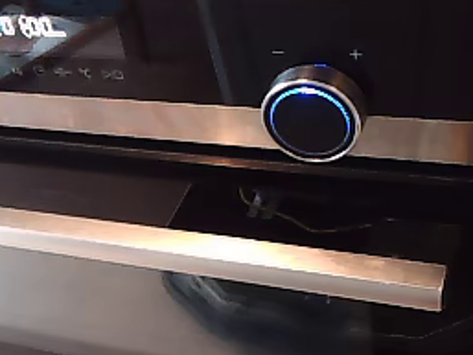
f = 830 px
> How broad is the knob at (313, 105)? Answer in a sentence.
To fit around the knob at (313, 105), the fingers should spread 5 cm.
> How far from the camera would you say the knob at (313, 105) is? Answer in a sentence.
From where the picture was taken, the knob at (313, 105) is about 44 cm away.
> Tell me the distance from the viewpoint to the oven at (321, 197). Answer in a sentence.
The estimated depth of the oven at (321, 197) from the camera is 50 cm.
